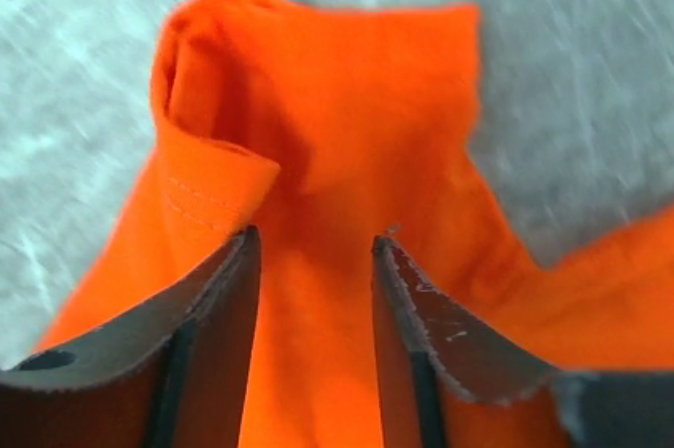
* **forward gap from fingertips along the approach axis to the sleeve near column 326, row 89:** 35 millimeters.
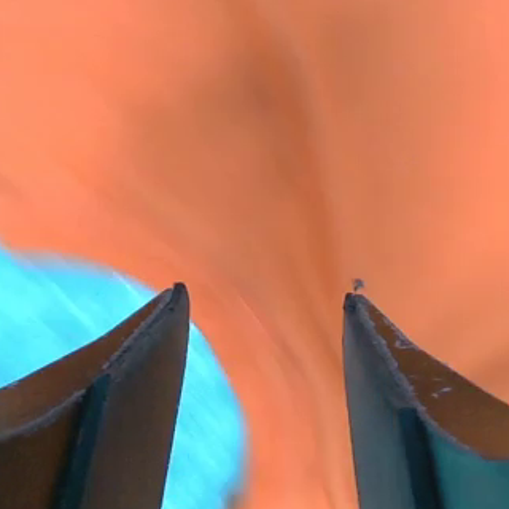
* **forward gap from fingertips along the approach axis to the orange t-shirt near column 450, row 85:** 108 millimeters.
